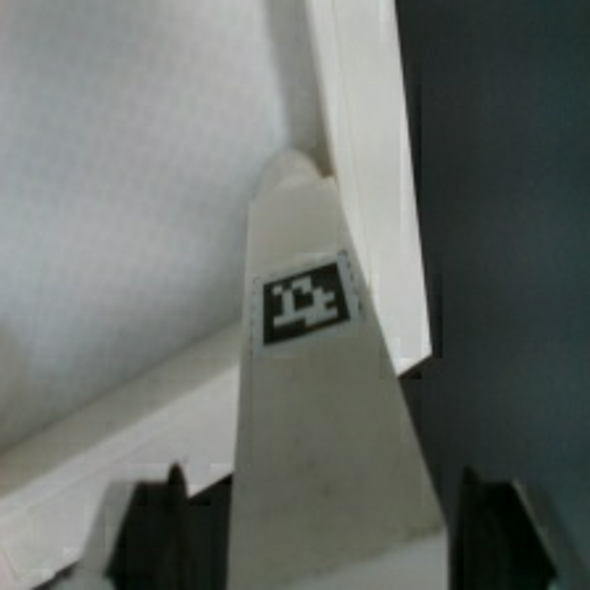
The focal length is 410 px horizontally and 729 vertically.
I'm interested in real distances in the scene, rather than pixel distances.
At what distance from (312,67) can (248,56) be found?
26 millimetres

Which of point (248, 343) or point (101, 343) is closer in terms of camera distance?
point (248, 343)

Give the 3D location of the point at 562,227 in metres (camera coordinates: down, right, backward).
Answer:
(-0.017, 0.126, -0.201)

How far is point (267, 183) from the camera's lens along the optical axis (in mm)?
172

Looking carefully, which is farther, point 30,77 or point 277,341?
point 30,77

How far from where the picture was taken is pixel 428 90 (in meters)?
0.181

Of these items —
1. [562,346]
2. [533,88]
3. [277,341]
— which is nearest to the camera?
[277,341]

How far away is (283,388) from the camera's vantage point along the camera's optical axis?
9.0 cm

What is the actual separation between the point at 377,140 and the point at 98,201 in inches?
4.59

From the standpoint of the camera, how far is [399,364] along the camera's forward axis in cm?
18.2

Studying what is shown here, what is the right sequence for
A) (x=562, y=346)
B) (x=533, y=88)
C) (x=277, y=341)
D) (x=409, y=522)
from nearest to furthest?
(x=409, y=522), (x=277, y=341), (x=533, y=88), (x=562, y=346)

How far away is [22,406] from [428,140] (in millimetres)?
197

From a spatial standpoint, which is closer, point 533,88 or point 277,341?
point 277,341

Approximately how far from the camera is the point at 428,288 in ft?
0.661

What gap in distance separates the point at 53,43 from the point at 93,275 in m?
0.055

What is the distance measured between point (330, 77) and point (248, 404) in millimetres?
88

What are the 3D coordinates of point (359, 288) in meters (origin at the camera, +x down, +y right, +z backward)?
(0.000, 0.016, -0.107)

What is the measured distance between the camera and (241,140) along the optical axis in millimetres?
177

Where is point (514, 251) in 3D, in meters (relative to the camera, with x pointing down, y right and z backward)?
(-0.010, 0.104, -0.201)

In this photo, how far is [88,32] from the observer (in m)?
0.162

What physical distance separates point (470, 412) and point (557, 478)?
0.061m

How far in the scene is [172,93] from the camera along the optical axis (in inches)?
6.71

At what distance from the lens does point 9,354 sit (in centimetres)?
18.6
